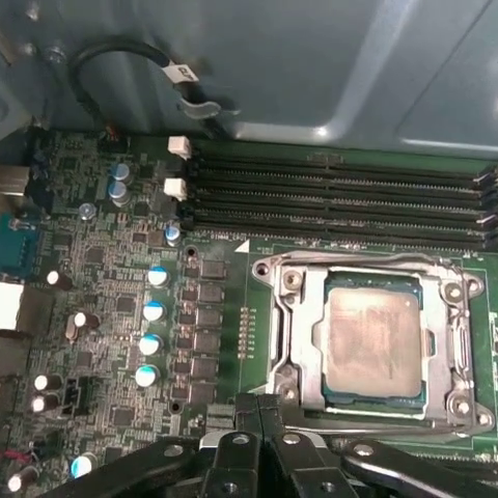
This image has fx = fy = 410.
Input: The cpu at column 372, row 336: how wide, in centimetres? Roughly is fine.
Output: I'd say 4 centimetres.
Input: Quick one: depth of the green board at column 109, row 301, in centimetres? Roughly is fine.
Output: I'd say 18 centimetres.
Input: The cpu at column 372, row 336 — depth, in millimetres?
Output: Estimated at 168 millimetres.
